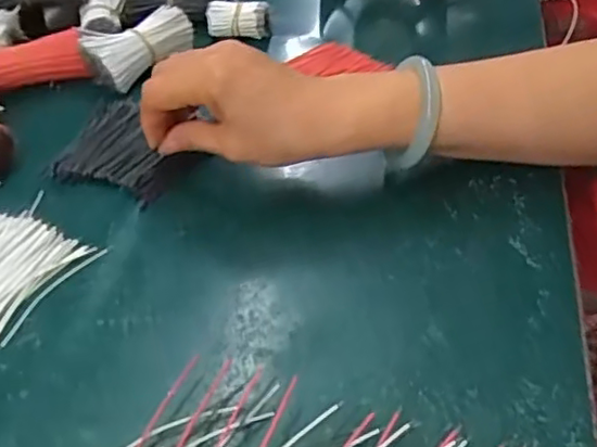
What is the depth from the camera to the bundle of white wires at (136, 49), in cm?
55.4
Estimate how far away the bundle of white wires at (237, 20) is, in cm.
58.3
